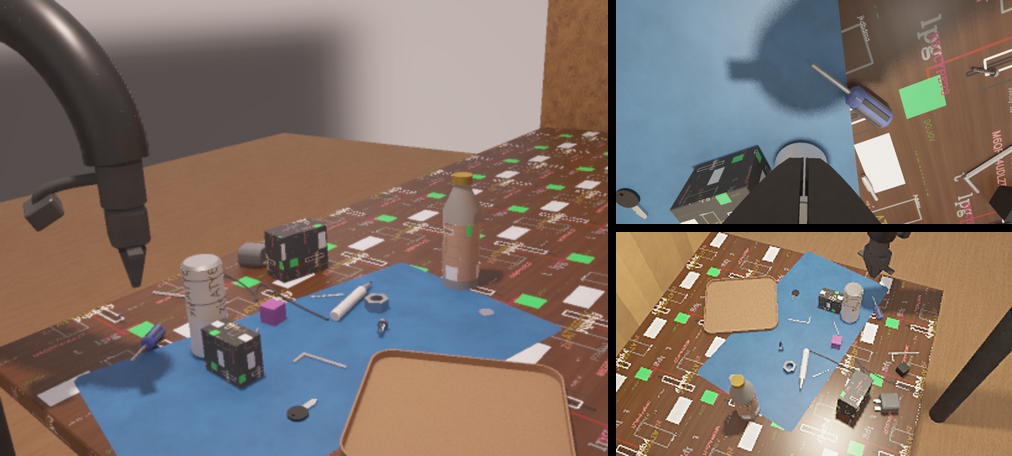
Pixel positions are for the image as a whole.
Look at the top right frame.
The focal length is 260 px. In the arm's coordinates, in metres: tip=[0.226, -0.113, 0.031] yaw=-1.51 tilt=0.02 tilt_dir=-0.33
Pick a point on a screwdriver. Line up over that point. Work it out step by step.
Screwdriver: at (862, 102)
Spot straight below the gripper: (805, 84)
Error right in the picture ≈ 0.049 m
Error up in the picture ≈ -0.008 m
Picture right, in the arm's axes = (cos(yaw), sin(yaw)) = (cos(-1.51), sin(-1.51)) = (0.061, -0.998)
Picture up, in the arm's axes = (-sin(yaw), cos(yaw)) = (0.998, 0.061)
Move = error right × picture right + error up × picture up = 0.049 × (0.061, -0.998) + (-0.008) × (0.998, 0.061) = (-0.005, -0.049) m
Goal = tip + move = (0.226, -0.113) + (-0.005, -0.049) = (0.221, -0.162) m
Length of the move = √((-0.005)² + (-0.049)²) = 0.049 m
Lined up before moving (within 0.02 m)? 0.049 ≥ 0.02, so no
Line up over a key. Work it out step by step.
Key: at (630, 201)
Spot straight below the gripper: (805, 84)
Error right in the picture ≈ -0.188 m
Error up in the picture ≈ -0.138 m
Picture right, in the arm's axes = (cos(yaw), sin(yaw)) = (cos(-1.51), sin(-1.51)) = (0.061, -0.998)
Picture up, in the arm's axes = (-sin(yaw), cos(yaw)) = (0.998, 0.061)
Move = error right × picture right + error up × picture up = -0.188 × (0.061, -0.998) + (-0.138) × (0.998, 0.061) = (-0.149, 0.179) m
Goal = tip + move = (0.226, -0.113) + (-0.149, 0.179) = (0.077, 0.066) m
Length of the move = √((-0.149)² + 0.179²) = 0.233 m
Lined up before moving (within 0.02 m)? 0.233 ≥ 0.02, so no
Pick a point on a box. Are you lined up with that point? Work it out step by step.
Box: at (719, 187)
Spot straight below the gripper: (805, 84)
Error right in the picture ≈ -0.071 m
Error up in the picture ≈ -0.076 m
Picture right, in the arm's axes = (cos(yaw), sin(yaw)) = (cos(-1.51), sin(-1.51)) = (0.061, -0.998)
Picture up, in the arm's axes = (-sin(yaw), cos(yaw)) = (0.998, 0.061)
Move = error right × picture right + error up × picture up = -0.071 × (0.061, -0.998) + (-0.076) × (0.998, 0.061) = (-0.080, 0.066) m
Goal = tip + move = (0.226, -0.113) + (-0.080, 0.066) = (0.146, -0.047) m
Length of the move = √((-0.080)² + 0.066²) = 0.104 m
Lined up (within 0.02 m)? 0.104 ≥ 0.02, so no
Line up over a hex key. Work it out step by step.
Hex key: at (983, 166)
Spot straight below the gripper: (805, 84)
Error right in the picture ≈ 0.188 m
Error up in the picture ≈ -0.087 m
Picture right, in the arm's axes = (cos(yaw), sin(yaw)) = (cos(-1.51), sin(-1.51)) = (0.061, -0.998)
Picture up, in the arm's axes = (-sin(yaw), cos(yaw)) = (0.998, 0.061)
Move = error right × picture right + error up × picture up = 0.188 × (0.061, -0.998) + (-0.087) × (0.998, 0.061) = (-0.075, -0.193) m
Goal = tip + move = (0.226, -0.113) + (-0.075, -0.193) = (0.151, -0.306) m
Length of the move = √((-0.075)² + (-0.193)²) = 0.207 m
Lined up before moving (within 0.02 m)? 0.207 ≥ 0.02, so no
